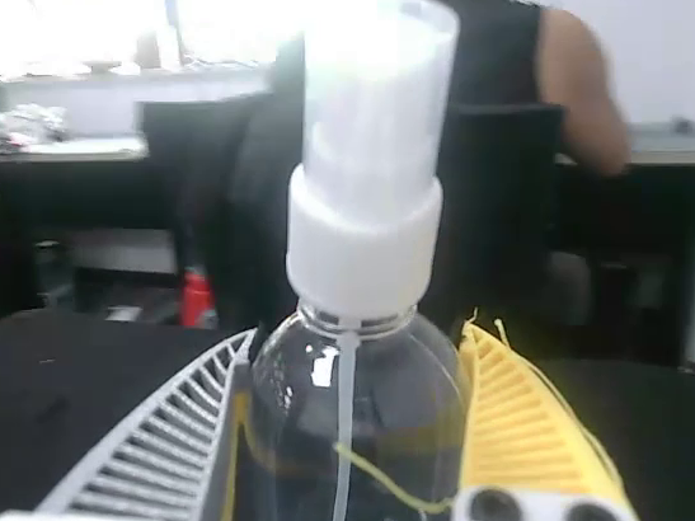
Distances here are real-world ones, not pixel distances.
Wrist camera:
The distance from the spot at pixel [65, 67] to the spot at pixel [607, 444] is 250.5 centimeters.
Of the two, the spot at pixel [142, 331] and the spot at pixel [179, 500], the one nearest the camera is the spot at pixel [179, 500].
From the camera's viewpoint, the farther of the spot at pixel [127, 389] and the spot at pixel [493, 85] is the spot at pixel [493, 85].
The spot at pixel [127, 389] lies at a distance from the spot at pixel [179, 500] of about 37.6 centimeters.
In the depth comparison of the spot at pixel [65, 67] and the spot at pixel [607, 444], the closer one is the spot at pixel [607, 444].
